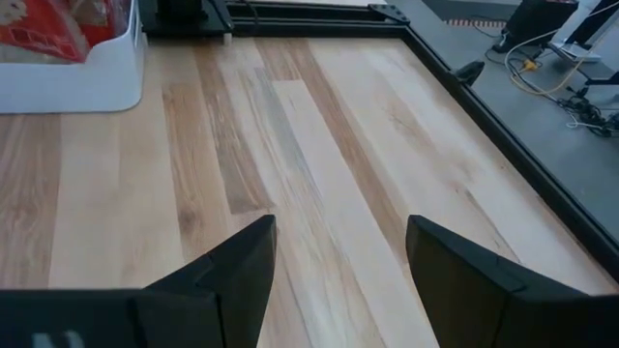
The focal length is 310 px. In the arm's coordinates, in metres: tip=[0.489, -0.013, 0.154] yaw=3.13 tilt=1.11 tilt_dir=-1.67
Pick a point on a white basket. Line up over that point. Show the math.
White basket: pixel (73, 81)
Spot straight below the gripper: (292, 346)
Offset right in the picture ≈ -0.218 m
Offset up in the picture ≈ 0.193 m
Picture right, in the arm's axes = (cos(yaw), sin(yaw)) = (cos(3.13), sin(3.13)) = (-1.000, 0.012)
Picture up, in the arm's axes = (-sin(yaw), cos(yaw)) = (-0.012, -1.000)
Move = offset right × picture right + offset up × picture up = -0.218 × (-1.000, 0.012) + 0.193 × (-0.012, -1.000) = (0.216, -0.196) m
New position = tip + move = (0.489, -0.013) + (0.216, -0.196) = (0.705, -0.209) m
Length of the move = √(0.216² + (-0.196)²) = 0.292 m
Lined up already (within 0.02 m)? 0.292 ≥ 0.02, so no
